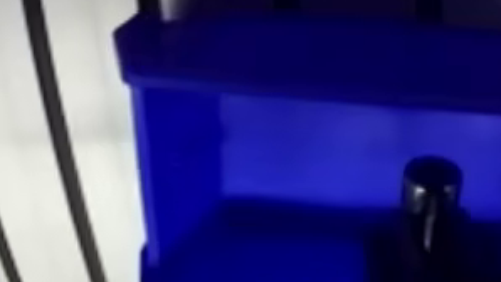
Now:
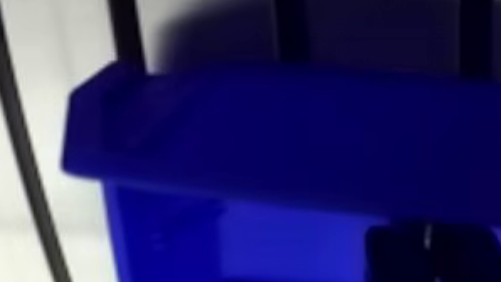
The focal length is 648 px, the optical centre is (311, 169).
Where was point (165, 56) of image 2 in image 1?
[179, 7]
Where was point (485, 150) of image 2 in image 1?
[436, 61]
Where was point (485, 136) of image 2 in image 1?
[436, 54]
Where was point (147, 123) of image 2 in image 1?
[181, 45]
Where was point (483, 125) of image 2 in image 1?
[434, 47]
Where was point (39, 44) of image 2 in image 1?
out of view
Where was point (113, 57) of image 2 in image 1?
[135, 9]
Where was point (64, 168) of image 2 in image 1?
[125, 72]
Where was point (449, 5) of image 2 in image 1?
out of view
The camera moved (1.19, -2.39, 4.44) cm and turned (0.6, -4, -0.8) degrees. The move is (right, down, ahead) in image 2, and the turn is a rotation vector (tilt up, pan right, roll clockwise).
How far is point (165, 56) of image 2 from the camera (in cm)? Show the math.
Same point in image 1: (179, 7)
Lens distortion: too large to triangulate
Depth by eye ≈ 18.5 cm
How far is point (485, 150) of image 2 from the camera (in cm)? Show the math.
Same point in image 1: (436, 61)
Lens distortion: small
Corrected for the turn = (436, 61) rotated by (-0.6, 4, 0.8) degrees = (485, 68)
Disparity in y = 68 - 150 = -82 px
Pixels from centre = 68 - 169 = -101 px
Depth = (focal length × move down - pixels from centre × move ahead) / disparity = (648 × (-2.39) - (-101) × 4.44) / (-82) = (-1548.72 - (-448.44)) / (-82) = -1100.28 / (-82) = 13.4 cm
